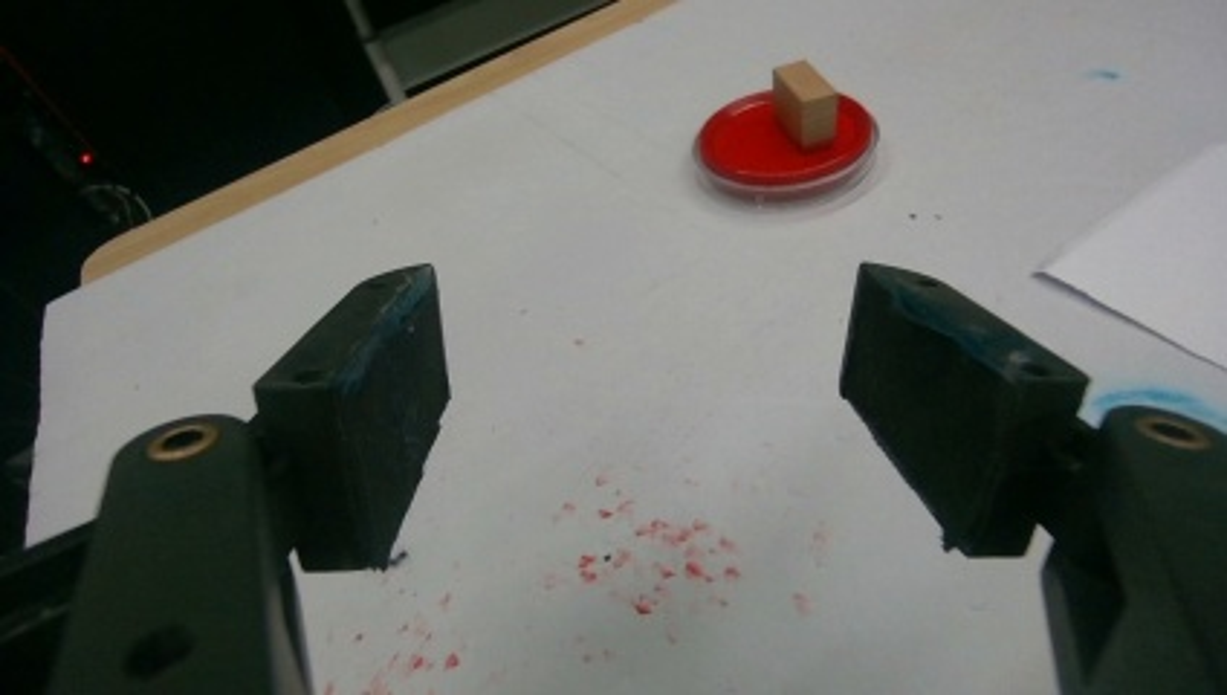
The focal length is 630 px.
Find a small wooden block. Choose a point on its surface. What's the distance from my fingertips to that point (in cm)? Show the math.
Where the fingertips would meet: pixel (641, 320), depth ≈ 10.8 cm
Small wooden block: pixel (803, 94), depth ≈ 25.3 cm
Ahead = object depth - fingertip depth = 25.3 - 10.8 = 14.5 cm
Right of the fingertips ≈ 7.2 cm
Down from the fingertips ≈ -9.8 cm
Straight-line distance = √(ahead² + right² + down²) = √(14.5² + 7.2² + (-9.8)²) = 18.9 cm
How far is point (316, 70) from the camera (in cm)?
149.5
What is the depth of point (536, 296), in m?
0.261
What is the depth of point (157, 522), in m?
0.059
